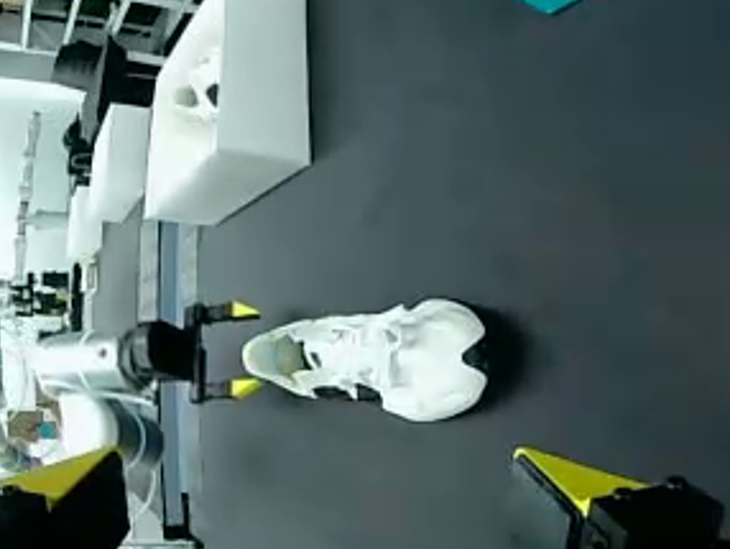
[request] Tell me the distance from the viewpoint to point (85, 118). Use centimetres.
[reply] Roughly 372.2cm.
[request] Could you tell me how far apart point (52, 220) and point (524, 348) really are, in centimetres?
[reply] Close to 399.4cm.
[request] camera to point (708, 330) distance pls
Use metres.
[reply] It's about 0.302m away.
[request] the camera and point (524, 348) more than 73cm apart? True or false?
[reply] false
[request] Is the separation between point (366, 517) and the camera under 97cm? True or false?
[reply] true
